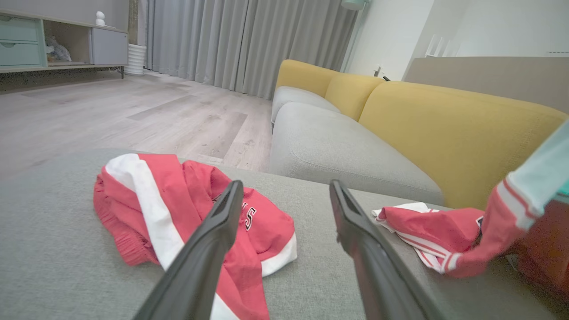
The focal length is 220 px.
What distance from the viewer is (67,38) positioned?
5.787ft

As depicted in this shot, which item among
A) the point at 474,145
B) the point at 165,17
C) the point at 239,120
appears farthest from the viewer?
the point at 165,17

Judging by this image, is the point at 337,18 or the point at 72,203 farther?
the point at 337,18

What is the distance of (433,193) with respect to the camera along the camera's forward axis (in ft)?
2.316

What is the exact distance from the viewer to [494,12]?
4.248ft

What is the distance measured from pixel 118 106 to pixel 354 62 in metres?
2.644

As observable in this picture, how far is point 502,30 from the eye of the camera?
122.5cm

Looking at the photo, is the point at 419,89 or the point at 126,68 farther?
the point at 126,68

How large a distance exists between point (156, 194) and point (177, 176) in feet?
0.084

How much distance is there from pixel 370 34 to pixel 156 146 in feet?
8.438

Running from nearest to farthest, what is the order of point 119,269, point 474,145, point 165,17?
point 119,269 < point 474,145 < point 165,17

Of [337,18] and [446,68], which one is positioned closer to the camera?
[446,68]

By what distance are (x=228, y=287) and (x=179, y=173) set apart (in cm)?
11.9

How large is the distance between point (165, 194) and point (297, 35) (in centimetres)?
359.2

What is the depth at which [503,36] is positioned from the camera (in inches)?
47.75

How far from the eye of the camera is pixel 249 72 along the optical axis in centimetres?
334.8

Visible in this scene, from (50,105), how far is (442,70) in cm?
249.1

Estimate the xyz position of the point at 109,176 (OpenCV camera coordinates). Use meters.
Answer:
(-0.169, 0.007, 0.204)

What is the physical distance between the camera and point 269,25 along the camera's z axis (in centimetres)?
309.6

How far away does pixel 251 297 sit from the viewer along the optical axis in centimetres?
18.1

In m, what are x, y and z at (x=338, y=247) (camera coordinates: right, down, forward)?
(0.065, 0.095, 0.264)

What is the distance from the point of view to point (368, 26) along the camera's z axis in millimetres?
2584

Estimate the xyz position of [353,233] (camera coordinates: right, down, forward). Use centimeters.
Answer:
(2.5, 2.3, 7.8)
